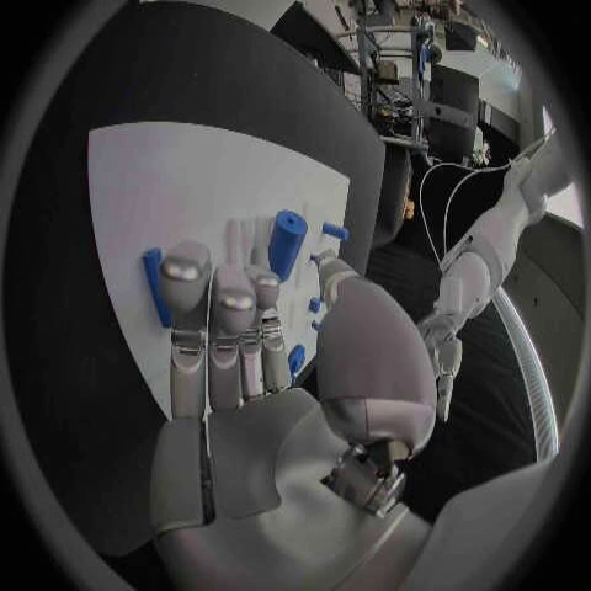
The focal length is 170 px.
In camera coordinates, the blue cylinder located at 286,241 has a depth of 6.7 inches.
The real-world distance between the spot at 289,329 and the blue cylinder located at 286,241 is approximately 6.0 inches.
The distance between the camera and the spot at 315,217 comes out to 9.6 inches.
Relative to the spot at 228,144, the spot at 289,329 is further back by 6.9 inches.
The distance between the camera and the spot at 219,117 comes out to 3.9 inches.
Comparing how far the spot at 413,301 and the spot at 198,229 are from the camera, the farther is the spot at 413,301.
